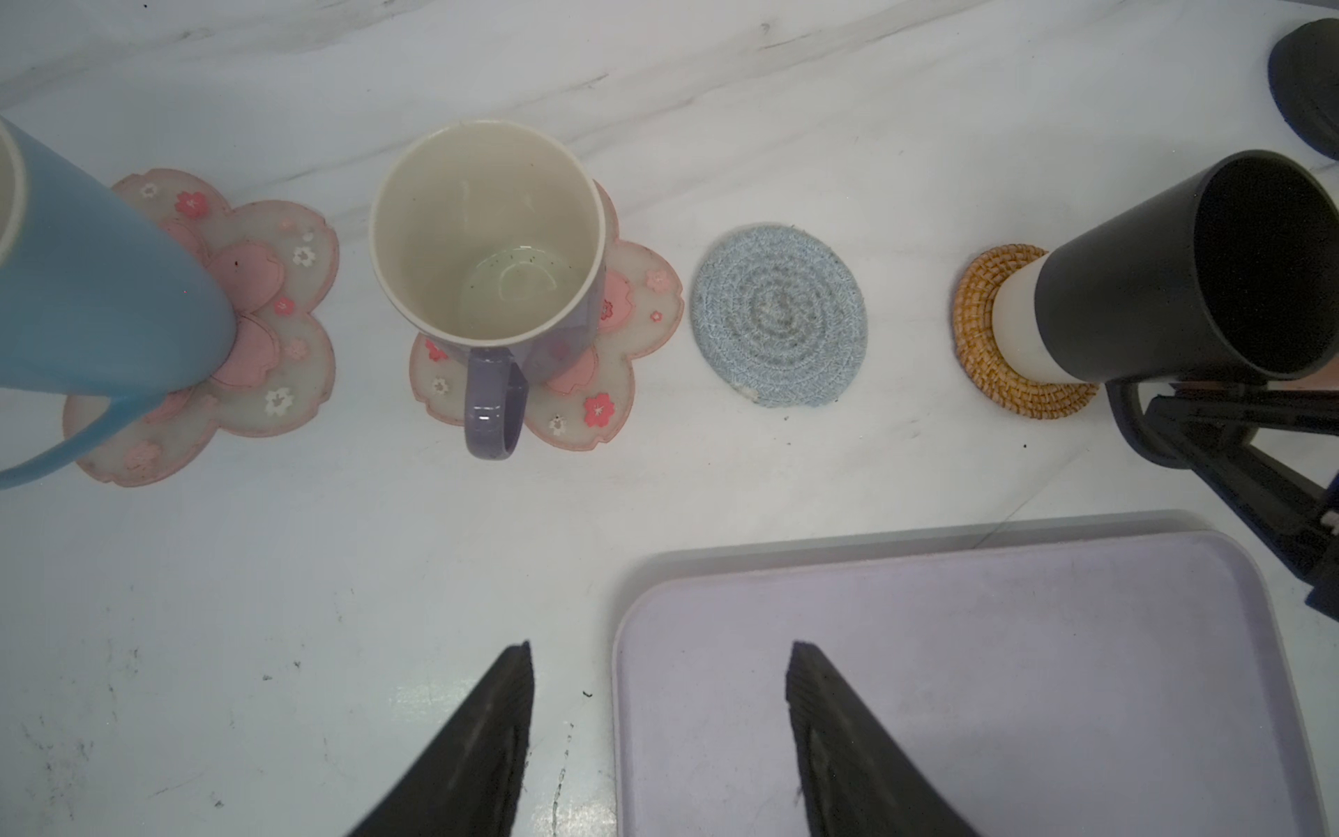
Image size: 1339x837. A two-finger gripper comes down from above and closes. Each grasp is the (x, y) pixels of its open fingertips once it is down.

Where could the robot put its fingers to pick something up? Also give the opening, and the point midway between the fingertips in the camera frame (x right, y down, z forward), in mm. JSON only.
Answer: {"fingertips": [[380, 304], [592, 356]], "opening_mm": 90, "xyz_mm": [-74, -30, 200]}

